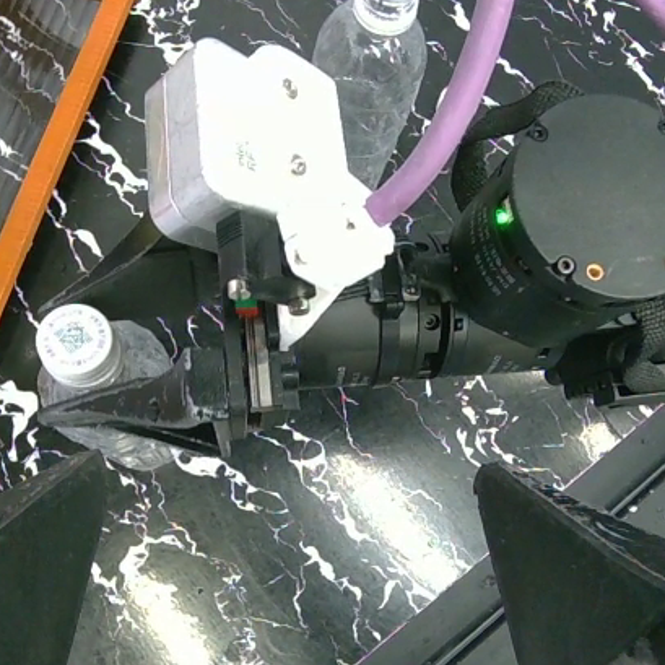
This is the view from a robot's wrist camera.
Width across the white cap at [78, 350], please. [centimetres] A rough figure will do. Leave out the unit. 3
